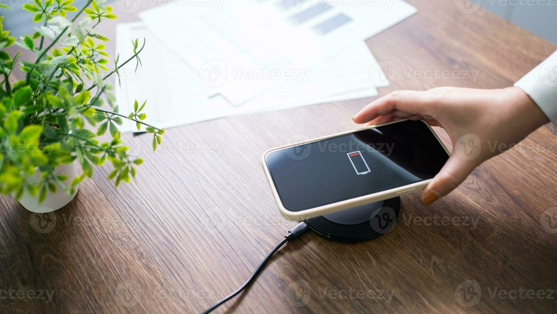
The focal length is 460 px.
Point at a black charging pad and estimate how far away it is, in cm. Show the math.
Position in the image: (357, 221)
Edge pixels: (313, 230), (397, 213)
Size in pixels = √((397 − 313)² + (230 − 213)²) = 86 px
Real size ≈ 7.0 cm
Distance = focal length × real size ÷ size in pixels = 460 × 7.0 ÷ 86 = 37.4 cm
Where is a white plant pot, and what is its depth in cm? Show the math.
Position in the image: (51, 197)
Edge pixels: (27, 210), (77, 171)
Size in pixels = √((77 − 27)² + (210 − 171)²) = 63 px
Real size ≈ 5.1 cm
Distance = focal length × real size ÷ size in pixels = 460 × 5.1 ÷ 63 = 37.2 cm
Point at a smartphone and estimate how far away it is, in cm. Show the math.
Position in the image: (352, 168)
Edge pixels: (270, 186), (446, 148)
Size in pixels = √((446 − 270)² + (186 − 148)²) = 180 px
Real size ≈ 14.5 cm
Distance = focal length × real size ÷ size in pixels = 460 × 14.5 ÷ 180 = 37.1 cm
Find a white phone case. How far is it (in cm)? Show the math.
Position in the image: (349, 201)
Edge pixels: (274, 196), (450, 154)
Size in pixels = √((450 − 274)² + (196 − 154)²) = 181 px
Real size ≈ 13.6 cm
Distance = focal length × real size ÷ size in pixels = 460 × 13.6 ÷ 181 = 34.6 cm
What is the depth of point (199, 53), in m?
0.529
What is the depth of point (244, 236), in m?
0.379
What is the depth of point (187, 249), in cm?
37.2
